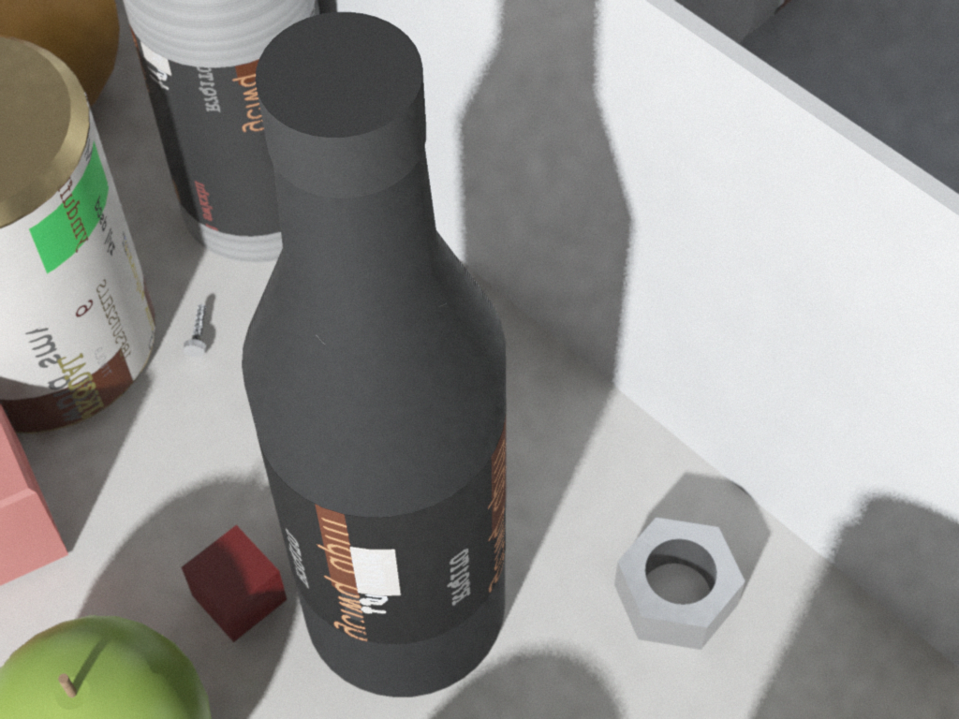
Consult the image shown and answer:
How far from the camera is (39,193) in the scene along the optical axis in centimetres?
43.4

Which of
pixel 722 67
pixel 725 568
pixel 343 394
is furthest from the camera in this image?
pixel 725 568

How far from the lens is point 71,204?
1.464 feet

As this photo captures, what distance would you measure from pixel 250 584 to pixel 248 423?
6.9 centimetres

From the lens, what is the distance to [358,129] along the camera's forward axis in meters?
0.284

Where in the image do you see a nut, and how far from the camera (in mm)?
[692, 553], 483 mm

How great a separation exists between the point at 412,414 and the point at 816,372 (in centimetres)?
13.3

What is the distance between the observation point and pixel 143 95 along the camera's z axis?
59.4cm

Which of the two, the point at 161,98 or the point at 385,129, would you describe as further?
the point at 161,98

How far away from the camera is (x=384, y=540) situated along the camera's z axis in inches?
15.09

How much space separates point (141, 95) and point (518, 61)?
20.2 cm

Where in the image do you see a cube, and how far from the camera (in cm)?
(234, 583), 46.8 cm

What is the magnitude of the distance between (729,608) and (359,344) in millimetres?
187

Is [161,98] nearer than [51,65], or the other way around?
[51,65]

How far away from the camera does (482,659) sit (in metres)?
0.475

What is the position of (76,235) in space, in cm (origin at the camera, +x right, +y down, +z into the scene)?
(-11.3, -3.5, 45.5)

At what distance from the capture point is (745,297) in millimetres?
433

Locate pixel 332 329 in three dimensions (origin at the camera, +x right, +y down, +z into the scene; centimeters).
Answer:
(-3.0, -0.6, 33.1)

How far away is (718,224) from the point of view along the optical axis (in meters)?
0.420
